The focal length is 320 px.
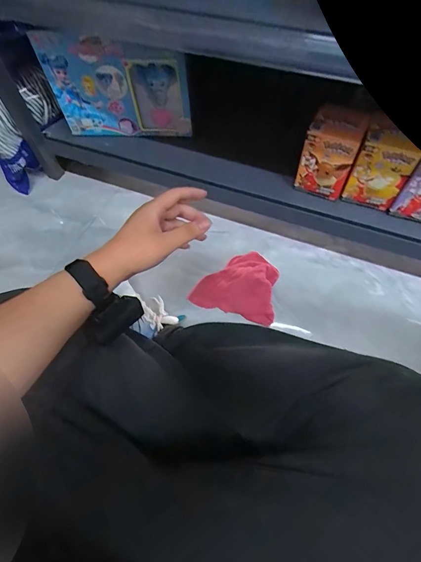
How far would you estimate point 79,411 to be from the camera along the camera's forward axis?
36.7 centimetres

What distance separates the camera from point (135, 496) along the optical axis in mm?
351

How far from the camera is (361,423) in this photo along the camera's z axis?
0.318 metres

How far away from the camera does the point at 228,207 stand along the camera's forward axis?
0.677m

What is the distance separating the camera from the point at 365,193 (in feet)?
1.820

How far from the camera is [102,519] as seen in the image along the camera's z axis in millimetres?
337

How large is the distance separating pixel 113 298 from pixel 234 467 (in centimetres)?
23.4

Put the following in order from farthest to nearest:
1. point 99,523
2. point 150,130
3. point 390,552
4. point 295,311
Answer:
point 150,130 > point 295,311 > point 99,523 > point 390,552

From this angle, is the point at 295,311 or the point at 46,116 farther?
the point at 46,116

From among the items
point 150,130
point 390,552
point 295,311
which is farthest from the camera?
point 150,130

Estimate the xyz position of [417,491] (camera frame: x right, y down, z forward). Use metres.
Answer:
(0.188, 0.191, 0.291)

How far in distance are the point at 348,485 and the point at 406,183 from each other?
44.1 cm

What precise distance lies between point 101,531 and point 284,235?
600 millimetres

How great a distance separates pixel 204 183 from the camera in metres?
0.616

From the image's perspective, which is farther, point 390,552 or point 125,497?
point 125,497

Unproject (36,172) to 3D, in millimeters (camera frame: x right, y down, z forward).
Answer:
(-433, -268, 796)

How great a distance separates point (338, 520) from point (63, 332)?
0.344 meters

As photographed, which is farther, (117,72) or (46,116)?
(46,116)

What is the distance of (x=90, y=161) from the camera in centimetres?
81.4

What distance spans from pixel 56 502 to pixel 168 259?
440 mm

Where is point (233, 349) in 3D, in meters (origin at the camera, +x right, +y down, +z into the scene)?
(0.033, 0.096, 0.448)

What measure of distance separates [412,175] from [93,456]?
586 millimetres

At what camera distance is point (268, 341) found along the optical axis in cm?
44.5
